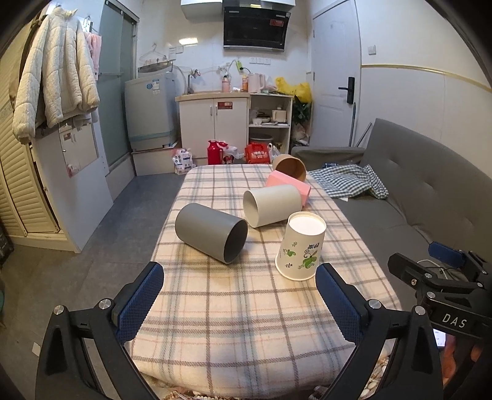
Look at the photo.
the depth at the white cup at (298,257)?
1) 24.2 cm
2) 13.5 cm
1) 24.2 cm

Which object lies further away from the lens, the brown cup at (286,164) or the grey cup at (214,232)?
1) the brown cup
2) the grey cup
1) the brown cup

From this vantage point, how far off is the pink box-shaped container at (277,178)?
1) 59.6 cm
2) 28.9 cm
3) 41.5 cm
3) 41.5 cm

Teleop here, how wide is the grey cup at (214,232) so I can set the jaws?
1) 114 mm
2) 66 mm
2) 66 mm

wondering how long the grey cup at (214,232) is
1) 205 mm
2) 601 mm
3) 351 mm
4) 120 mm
4) 120 mm

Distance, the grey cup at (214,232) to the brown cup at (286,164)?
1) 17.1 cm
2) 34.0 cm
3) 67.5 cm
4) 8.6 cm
2) 34.0 cm

